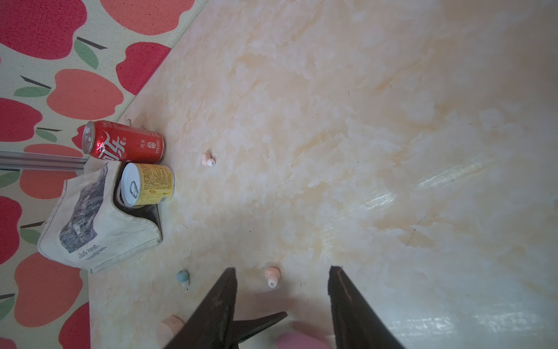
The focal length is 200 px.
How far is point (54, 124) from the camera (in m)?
0.57
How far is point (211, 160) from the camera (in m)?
0.33
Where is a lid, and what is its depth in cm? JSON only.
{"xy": [88, 140], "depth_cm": 33.5}
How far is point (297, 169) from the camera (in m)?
0.25
